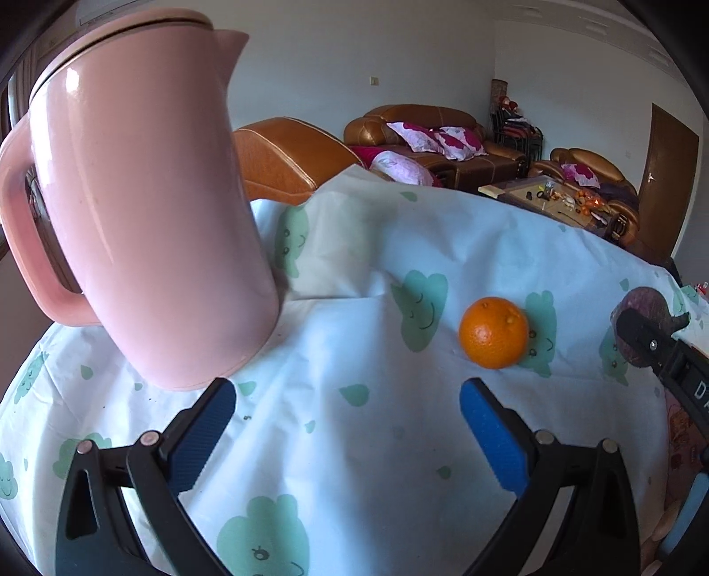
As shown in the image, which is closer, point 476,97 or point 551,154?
point 551,154

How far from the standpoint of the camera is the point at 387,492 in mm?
97

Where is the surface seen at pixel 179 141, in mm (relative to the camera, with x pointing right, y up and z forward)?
(-79, 76, 92)

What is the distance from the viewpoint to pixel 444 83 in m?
2.34

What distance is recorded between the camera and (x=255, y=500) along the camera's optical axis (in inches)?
3.85

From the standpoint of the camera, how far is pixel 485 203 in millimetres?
192

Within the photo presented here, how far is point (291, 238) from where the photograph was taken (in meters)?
0.20

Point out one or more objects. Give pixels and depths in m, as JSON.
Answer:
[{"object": "small round orange mandarin", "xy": [494, 332], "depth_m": 0.141}]

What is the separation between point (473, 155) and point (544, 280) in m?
2.76

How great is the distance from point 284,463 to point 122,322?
0.398 feet

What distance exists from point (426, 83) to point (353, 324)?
11.136 ft

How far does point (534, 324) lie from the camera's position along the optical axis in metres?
0.17

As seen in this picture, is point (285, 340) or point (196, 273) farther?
point (285, 340)

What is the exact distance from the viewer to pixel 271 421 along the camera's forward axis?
0.428ft

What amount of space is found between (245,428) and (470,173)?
243.1cm

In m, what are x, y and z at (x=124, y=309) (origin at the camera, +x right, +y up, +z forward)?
(-0.124, -0.004, 0.114)

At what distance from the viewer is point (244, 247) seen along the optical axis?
0.16 meters

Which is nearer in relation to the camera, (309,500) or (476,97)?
(309,500)
